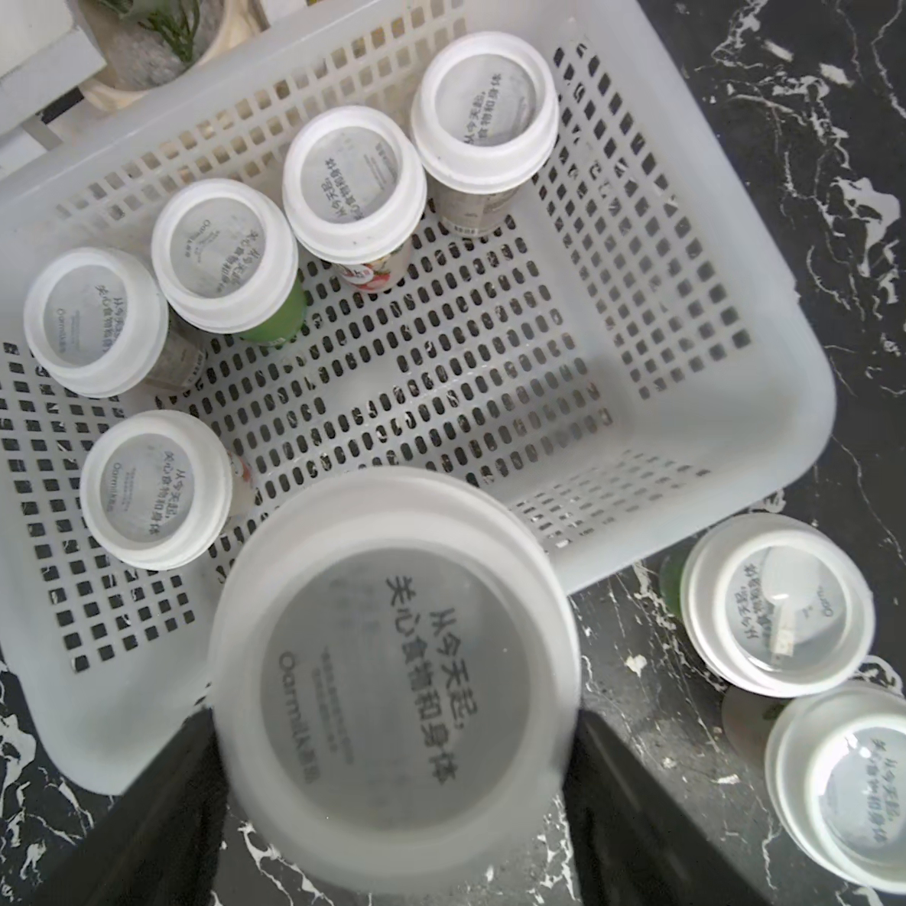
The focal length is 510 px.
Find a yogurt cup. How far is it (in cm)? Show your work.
Pixel: (396, 683)
Edges: (209, 680), (581, 680)
Size in the image = 581 − 209 = 372 px
True size ≈ 6.5 cm
Depth = focal length × true size / size in the image = 510 × 6.5 / 372 = 8.9 cm
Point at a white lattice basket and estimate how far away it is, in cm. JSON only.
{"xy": [791, 445], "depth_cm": 19.4}
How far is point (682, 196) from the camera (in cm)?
21.9
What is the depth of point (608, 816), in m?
0.075
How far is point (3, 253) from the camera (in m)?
0.256
